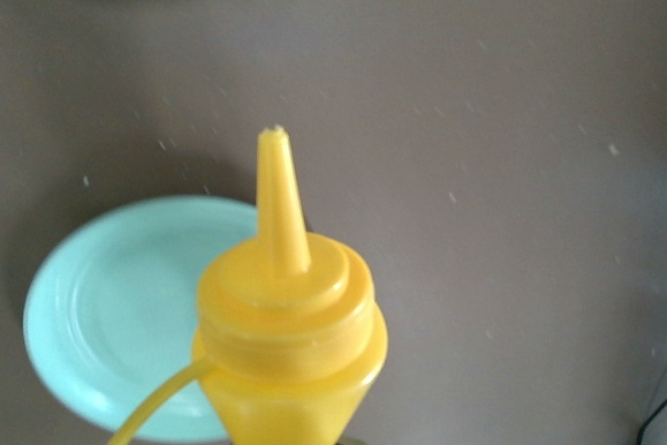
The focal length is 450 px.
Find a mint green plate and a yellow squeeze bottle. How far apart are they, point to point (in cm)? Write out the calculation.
Mint green plate: pixel (110, 310), depth ≈ 28.5 cm
Yellow squeeze bottle: pixel (292, 337), depth ≈ 9.6 cm
Gap across the image ≈ 13.7 cm
Depth gap = 28.5 - 9.6 = 18.9 cm
Straight-line distance = sqrt(gap across the image^2 + depth gap^2) = sqrt(13.7^2 + 18.9^2) = 23.3 cm
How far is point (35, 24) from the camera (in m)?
0.20
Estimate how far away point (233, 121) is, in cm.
24.7
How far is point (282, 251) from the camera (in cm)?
10.2
